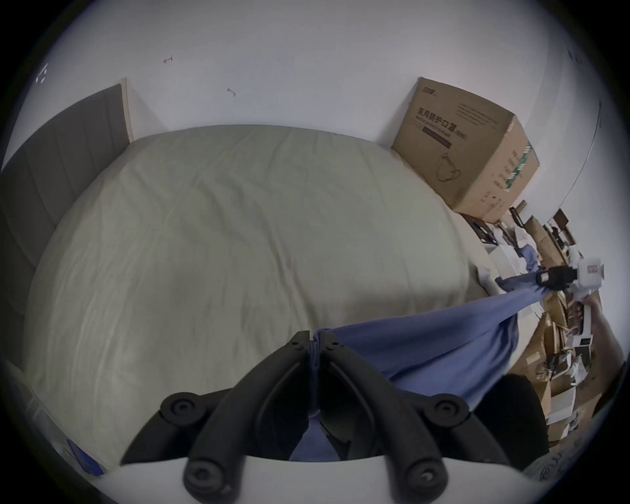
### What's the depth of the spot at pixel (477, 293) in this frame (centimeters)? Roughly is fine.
36 centimeters

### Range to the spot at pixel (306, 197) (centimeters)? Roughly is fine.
41 centimeters

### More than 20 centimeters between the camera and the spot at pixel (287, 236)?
Yes

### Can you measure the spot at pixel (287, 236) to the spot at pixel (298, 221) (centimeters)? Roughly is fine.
5 centimeters

